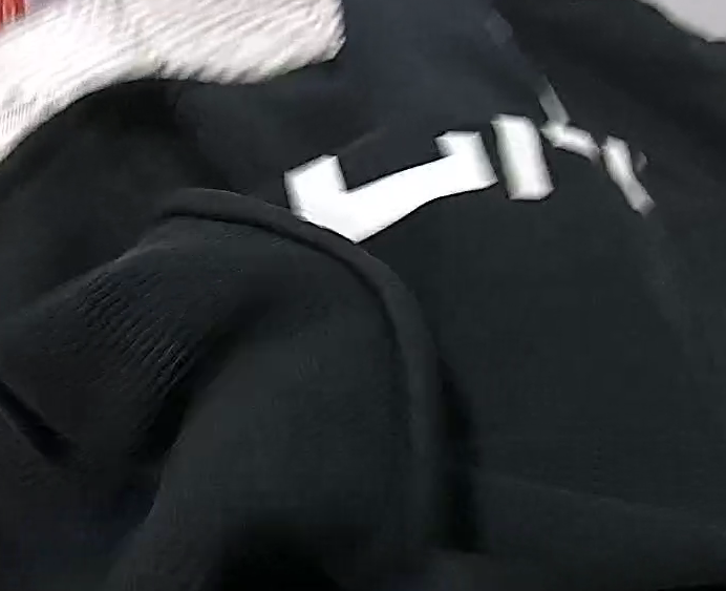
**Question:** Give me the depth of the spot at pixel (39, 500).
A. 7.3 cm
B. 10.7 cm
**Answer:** B. 10.7 cm

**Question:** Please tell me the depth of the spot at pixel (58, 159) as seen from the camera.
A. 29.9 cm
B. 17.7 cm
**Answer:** B. 17.7 cm

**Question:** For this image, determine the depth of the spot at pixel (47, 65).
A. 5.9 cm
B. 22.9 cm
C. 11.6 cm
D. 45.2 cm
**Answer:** B. 22.9 cm

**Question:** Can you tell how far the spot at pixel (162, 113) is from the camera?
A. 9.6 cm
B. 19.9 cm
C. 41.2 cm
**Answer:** B. 19.9 cm

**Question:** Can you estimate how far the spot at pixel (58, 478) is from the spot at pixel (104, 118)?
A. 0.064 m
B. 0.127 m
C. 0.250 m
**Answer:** B. 0.127 m

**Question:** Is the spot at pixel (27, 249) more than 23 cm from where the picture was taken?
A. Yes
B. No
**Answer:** B. No

